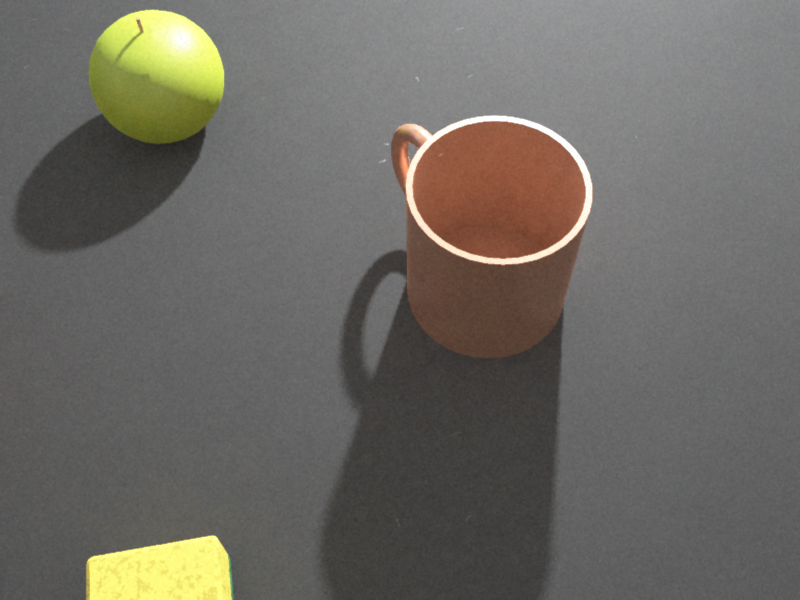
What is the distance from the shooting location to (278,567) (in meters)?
0.45

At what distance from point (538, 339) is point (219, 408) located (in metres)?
0.18

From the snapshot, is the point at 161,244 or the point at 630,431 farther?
the point at 161,244

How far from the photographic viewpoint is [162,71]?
52.7cm

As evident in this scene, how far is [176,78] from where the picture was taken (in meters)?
0.53

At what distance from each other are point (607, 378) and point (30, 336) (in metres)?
0.32

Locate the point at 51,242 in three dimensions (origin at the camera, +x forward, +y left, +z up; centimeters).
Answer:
(54.8, 21.0, 3.5)

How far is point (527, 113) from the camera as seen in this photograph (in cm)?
59.5

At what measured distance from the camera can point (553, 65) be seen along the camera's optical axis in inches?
24.28

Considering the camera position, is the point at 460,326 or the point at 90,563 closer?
the point at 90,563

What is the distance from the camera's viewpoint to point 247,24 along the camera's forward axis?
64.1 cm

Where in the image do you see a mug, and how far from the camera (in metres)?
(490, 214), 0.536 metres

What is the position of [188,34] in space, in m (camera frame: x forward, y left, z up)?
(0.541, 0.126, 0.158)

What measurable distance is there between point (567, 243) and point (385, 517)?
0.539 feet

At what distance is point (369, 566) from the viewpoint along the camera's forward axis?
0.45 m

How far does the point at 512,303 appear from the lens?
45.4 cm

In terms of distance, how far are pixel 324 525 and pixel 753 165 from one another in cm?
34.5
